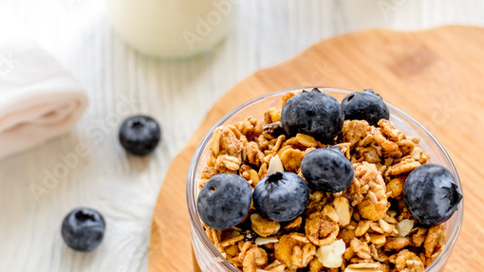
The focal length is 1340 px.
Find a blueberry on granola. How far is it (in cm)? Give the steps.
Pixel: (313, 116)
Edges: (282, 108), (343, 122)
Span in pixels = sqrt((343 - 282)^2 + (122 - 108)^2) = 63 px
Actual span: about 1.8 cm
Depth = focal length * actual span / span in pixels = 1340 * 1.8 / 63 = 38.3 cm
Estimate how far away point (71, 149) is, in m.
0.481
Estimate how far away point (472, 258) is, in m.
0.427
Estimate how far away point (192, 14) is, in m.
0.492
